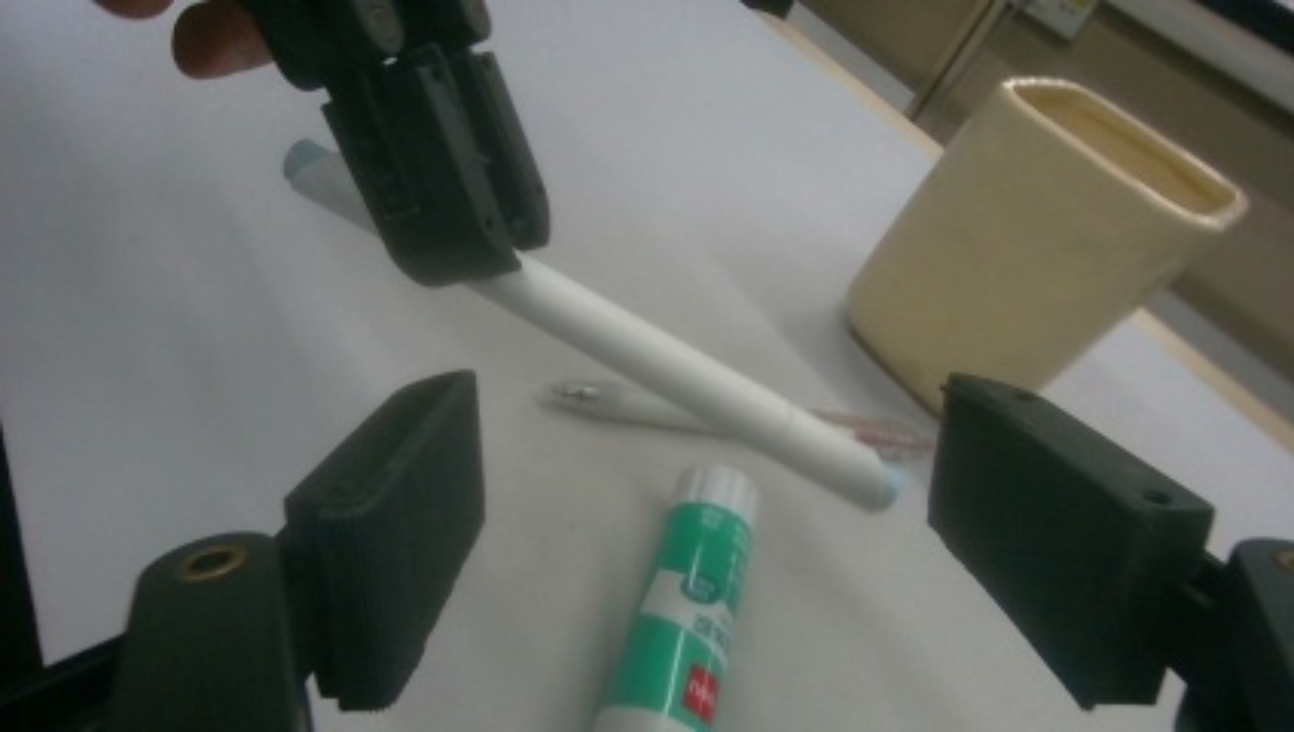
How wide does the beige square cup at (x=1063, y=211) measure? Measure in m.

Close to 0.080 m.

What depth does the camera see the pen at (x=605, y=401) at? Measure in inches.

Roughly 8.3 in.

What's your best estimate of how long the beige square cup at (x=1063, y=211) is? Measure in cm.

around 13.3 cm

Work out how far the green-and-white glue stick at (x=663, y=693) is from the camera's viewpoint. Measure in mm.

140 mm.

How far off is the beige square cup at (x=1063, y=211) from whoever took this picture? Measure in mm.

Approximately 210 mm.

